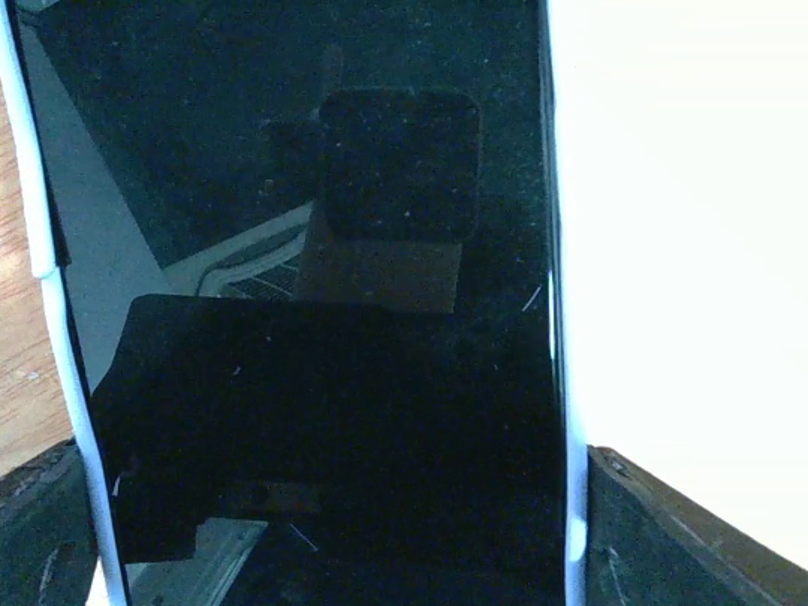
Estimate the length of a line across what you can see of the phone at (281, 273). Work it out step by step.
Actual size ≈ 7.5 cm
Endpoints: (44, 294), (557, 250)
Size in pixels = sqrt((557 - 44)^2 + (294 - 250)^2) = 515 px
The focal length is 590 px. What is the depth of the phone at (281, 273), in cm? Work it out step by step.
Depth = focal length * actual size / size in pixels = 590 * 7.5 / 515 = 8.6 cm
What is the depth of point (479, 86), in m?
0.08
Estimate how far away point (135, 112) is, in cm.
8.4
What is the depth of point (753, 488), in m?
0.11
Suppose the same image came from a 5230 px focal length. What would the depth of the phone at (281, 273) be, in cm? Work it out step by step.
Depth = focal length * actual size / size in pixels = 5230 * 7.5 / 515 = 76.2 cm
